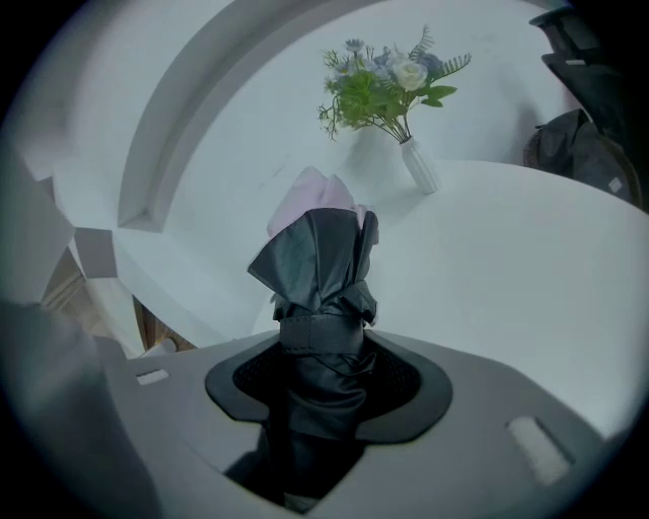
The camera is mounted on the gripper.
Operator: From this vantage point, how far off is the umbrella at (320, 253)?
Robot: around 0.095 m
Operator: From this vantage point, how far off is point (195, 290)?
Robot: around 0.531 m
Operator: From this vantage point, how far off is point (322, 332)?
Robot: around 0.080 m
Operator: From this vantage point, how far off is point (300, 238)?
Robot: around 0.097 m
